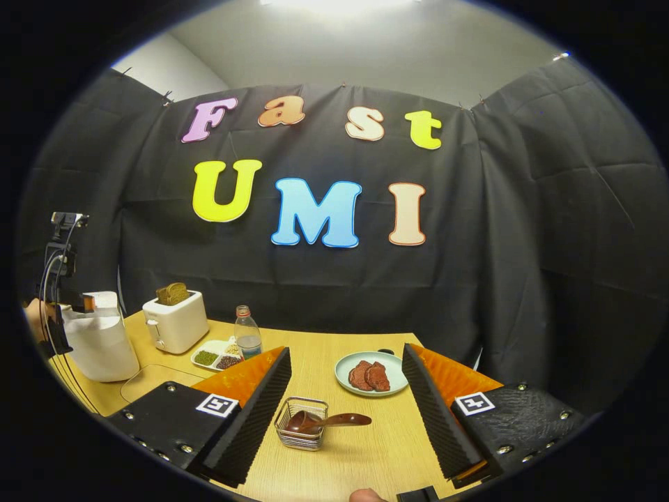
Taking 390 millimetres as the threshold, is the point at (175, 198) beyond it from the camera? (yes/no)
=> yes
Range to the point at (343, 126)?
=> 888 millimetres
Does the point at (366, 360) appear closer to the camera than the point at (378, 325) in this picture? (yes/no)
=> yes
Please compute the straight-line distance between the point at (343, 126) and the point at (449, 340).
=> 1183 millimetres
